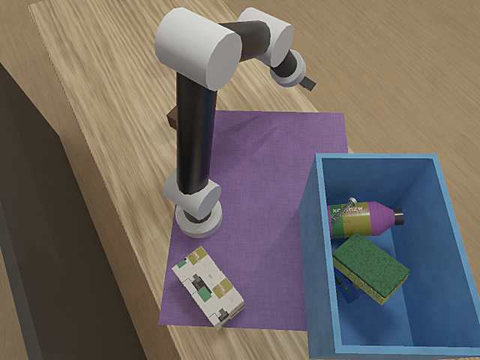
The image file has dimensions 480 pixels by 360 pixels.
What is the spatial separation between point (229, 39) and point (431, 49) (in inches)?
72.09

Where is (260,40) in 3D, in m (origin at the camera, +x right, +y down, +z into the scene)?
(0.032, -0.216, 0.552)

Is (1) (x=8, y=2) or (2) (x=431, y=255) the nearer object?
(2) (x=431, y=255)

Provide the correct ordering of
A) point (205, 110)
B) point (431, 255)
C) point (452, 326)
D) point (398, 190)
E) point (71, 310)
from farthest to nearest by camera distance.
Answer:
point (71, 310) → point (398, 190) → point (431, 255) → point (452, 326) → point (205, 110)

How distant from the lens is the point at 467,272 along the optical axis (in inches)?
19.50

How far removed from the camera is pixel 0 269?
1.343 m

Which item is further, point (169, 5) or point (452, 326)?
point (169, 5)

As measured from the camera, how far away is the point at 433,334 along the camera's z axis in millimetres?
578

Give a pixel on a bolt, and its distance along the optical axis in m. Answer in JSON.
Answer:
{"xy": [344, 208], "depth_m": 0.615}

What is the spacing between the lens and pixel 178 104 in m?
0.495

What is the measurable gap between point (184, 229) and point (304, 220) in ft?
0.808

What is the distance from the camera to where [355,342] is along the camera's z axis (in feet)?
2.142

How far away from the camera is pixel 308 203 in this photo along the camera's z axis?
0.659 m

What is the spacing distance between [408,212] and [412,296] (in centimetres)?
15.3

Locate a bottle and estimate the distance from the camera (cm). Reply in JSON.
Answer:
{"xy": [363, 220], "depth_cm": 60.7}

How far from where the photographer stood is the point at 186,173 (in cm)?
59.0

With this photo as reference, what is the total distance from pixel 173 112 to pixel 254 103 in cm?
21.4

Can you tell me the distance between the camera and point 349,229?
0.616 metres

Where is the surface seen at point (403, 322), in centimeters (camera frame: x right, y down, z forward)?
(30.8, 26.7, 66.8)
